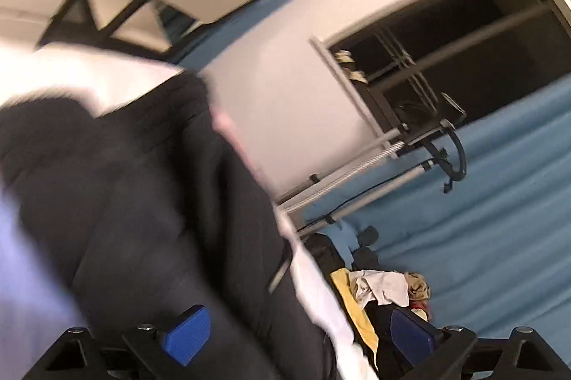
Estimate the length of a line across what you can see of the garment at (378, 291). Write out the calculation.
True span ≈ 12.4 cm
Opposite edges: (378, 271), (379, 304)
Span in pixels = sqrt((379 - 378)^2 + (304 - 271)^2) = 33 px
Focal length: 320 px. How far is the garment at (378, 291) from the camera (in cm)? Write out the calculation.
Distance = focal length * true span / span in pixels = 320 * 12.4 / 33 = 120.2 cm
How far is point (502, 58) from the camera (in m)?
1.175
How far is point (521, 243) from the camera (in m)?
1.264
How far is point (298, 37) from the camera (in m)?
1.339
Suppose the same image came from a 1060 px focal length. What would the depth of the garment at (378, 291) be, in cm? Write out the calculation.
Distance = focal length * true span / span in pixels = 1060 * 12.4 / 33 = 398.3 cm
